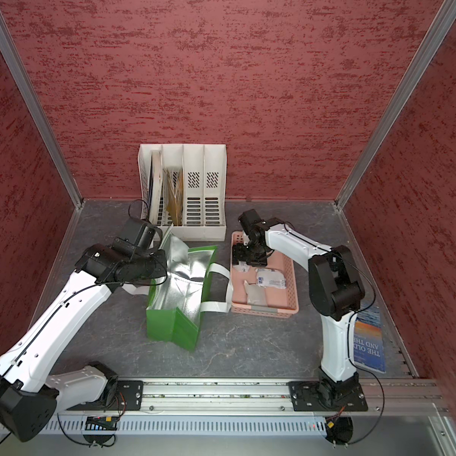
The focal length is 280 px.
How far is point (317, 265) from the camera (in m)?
0.550
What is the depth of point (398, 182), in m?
0.924
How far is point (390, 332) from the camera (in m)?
0.901
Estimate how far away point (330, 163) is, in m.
1.120
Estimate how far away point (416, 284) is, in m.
0.846
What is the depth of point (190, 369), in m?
0.801
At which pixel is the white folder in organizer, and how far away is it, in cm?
(156, 191), 100.0 cm
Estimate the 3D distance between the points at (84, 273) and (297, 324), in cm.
70.3
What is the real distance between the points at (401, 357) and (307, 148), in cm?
76.4
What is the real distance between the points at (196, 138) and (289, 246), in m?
0.575
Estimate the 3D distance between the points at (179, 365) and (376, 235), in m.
0.848
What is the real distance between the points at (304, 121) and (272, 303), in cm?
64.6
